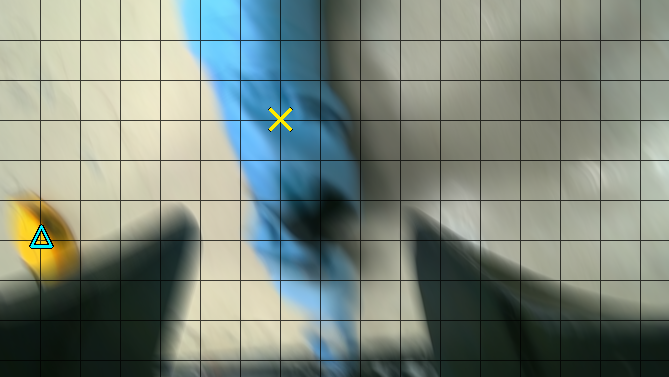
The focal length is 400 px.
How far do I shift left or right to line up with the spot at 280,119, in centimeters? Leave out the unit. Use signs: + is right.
-0.8
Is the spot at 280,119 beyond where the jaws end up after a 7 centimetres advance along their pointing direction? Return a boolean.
False
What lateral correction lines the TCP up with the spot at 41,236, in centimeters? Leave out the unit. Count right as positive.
-23.1
